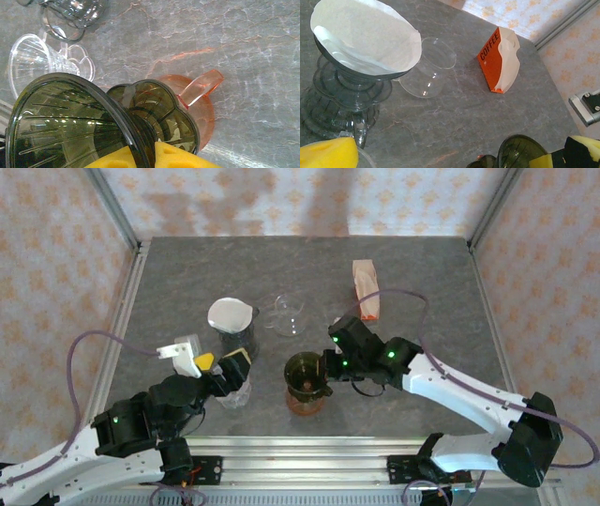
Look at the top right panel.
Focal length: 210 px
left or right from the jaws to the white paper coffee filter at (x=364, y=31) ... Left.
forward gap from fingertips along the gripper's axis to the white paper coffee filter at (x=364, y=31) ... 0.17 m.
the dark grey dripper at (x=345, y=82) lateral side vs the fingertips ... Left.
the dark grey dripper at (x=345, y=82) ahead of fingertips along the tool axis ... 0.15 m.
